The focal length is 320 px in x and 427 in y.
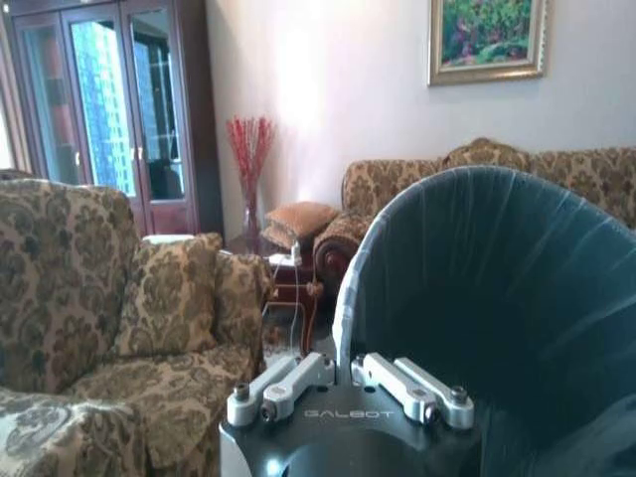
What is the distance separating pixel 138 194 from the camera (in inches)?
102.15

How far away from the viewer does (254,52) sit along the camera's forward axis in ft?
8.837

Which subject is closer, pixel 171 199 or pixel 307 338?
pixel 307 338

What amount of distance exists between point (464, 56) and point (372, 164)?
93.9cm

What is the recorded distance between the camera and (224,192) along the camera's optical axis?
9.568 feet

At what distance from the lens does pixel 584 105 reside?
2.338 metres

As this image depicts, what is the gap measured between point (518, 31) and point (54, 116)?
12.166 feet

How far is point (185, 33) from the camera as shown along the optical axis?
2.393 meters

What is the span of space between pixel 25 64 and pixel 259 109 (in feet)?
6.170

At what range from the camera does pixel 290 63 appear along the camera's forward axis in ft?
8.717

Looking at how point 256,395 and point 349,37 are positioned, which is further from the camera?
point 349,37

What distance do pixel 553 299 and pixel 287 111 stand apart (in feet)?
8.733

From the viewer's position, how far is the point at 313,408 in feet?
0.430

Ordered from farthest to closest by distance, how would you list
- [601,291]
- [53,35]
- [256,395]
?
[53,35] → [601,291] → [256,395]

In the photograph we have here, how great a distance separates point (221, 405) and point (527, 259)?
103.4cm

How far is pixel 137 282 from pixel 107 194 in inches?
13.62

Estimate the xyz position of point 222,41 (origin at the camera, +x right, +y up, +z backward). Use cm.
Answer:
(-85.0, 126.8, -272.8)

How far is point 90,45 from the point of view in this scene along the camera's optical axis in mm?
2514

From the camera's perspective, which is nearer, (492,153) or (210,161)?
(492,153)

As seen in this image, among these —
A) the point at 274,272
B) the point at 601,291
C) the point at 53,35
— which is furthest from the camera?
the point at 53,35

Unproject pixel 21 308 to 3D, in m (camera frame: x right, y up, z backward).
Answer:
(-0.985, -0.167, -1.049)

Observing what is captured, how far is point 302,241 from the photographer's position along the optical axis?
88.10 inches

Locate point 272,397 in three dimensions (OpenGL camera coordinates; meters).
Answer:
(-0.019, -0.046, -0.126)
